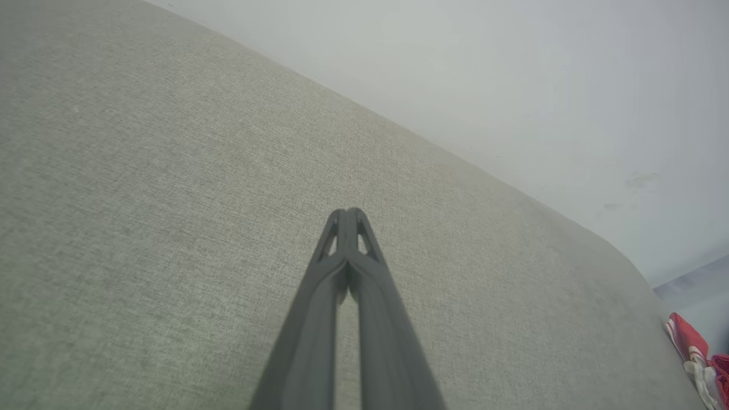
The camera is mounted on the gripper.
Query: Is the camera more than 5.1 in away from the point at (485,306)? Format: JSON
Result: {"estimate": true}
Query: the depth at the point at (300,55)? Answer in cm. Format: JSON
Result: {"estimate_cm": 55.5}
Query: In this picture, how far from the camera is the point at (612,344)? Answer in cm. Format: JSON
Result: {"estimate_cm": 31.1}
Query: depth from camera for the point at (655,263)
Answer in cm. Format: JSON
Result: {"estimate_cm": 88.8}
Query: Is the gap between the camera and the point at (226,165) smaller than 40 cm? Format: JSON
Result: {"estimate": true}
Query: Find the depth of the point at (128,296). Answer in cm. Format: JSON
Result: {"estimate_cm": 13.8}
